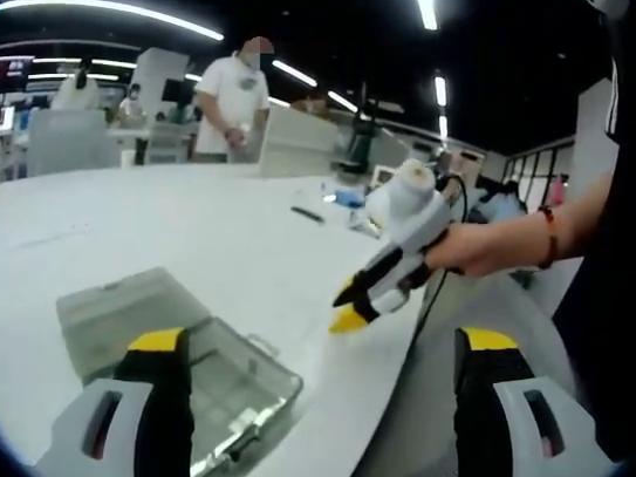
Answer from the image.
Query: Depth to point 176,75, please.
Options: 4.4ft | 12.2ft | 7.3ft | 2.7ft
Result: 12.2ft
Query: Estimate how far from the lens point 122,107 is.
Options: 1.0ft | 4.1ft | 8.3ft | 2.0ft
Result: 8.3ft
Query: What distance is point 211,50 from the camera at?
Options: 12.0ft | 24.8ft
Result: 12.0ft
Query: Do you think point 228,232 or point 348,208 is closer to the camera?
Options: point 228,232 | point 348,208
Result: point 228,232
